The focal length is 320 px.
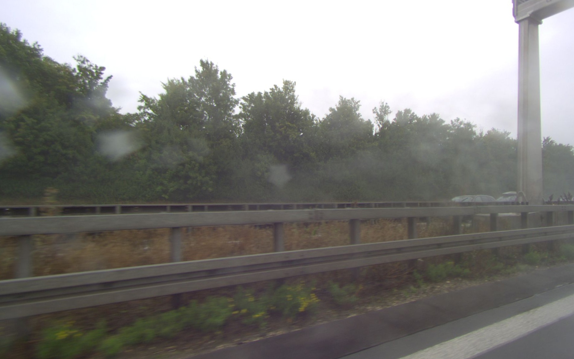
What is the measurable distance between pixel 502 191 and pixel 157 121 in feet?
86.4

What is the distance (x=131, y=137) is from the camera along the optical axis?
29.0 m

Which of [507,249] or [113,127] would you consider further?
[113,127]

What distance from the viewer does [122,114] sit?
2907 centimetres

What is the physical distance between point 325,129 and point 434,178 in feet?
60.3

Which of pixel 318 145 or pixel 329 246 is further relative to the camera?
pixel 318 145

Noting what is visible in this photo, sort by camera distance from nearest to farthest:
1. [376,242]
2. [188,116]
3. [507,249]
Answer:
[376,242] → [507,249] → [188,116]

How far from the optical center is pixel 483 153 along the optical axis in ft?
176

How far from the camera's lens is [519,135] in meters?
10.9

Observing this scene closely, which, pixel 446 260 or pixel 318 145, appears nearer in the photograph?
pixel 446 260

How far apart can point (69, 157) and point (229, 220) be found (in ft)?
83.8

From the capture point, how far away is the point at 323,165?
37190 mm

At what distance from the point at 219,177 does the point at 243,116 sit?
28.6 feet

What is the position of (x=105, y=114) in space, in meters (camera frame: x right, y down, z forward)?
(-16.60, -5.72, 29.08)

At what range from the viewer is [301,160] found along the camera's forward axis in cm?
3573

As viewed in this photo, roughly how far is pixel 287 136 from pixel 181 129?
40.2ft

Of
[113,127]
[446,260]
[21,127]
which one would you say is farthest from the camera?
[113,127]

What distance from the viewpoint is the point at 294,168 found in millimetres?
35008

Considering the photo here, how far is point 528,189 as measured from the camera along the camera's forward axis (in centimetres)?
1085

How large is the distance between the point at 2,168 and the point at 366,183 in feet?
114

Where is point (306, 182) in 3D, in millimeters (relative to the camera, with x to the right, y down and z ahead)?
(2158, 365, 35379)

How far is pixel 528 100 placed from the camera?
11.0 metres

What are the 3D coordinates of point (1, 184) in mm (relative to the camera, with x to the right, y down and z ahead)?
(-19278, 291, 21327)
